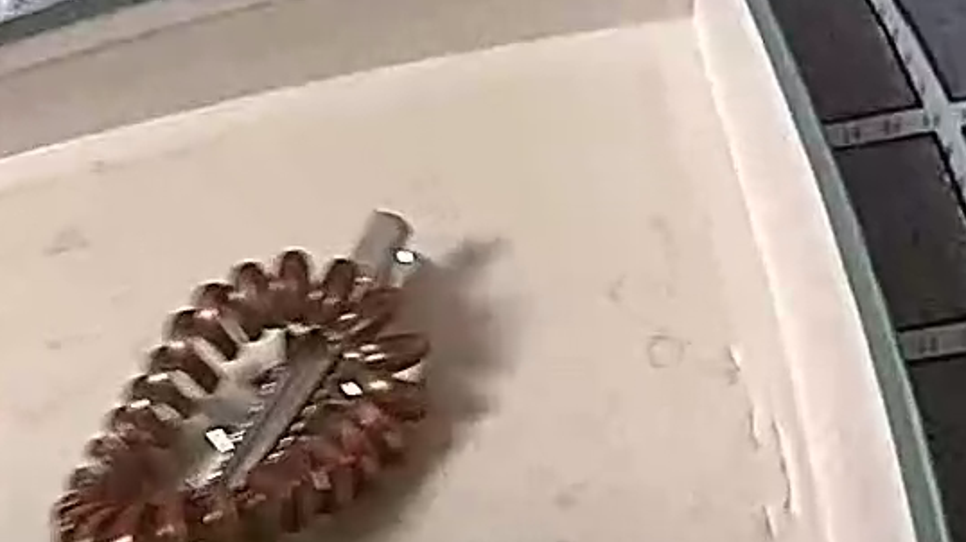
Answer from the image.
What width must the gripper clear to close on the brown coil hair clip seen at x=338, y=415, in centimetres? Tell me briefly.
That'd be about 3.9 cm.
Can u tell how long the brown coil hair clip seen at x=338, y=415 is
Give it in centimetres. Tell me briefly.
That's around 5.9 cm.
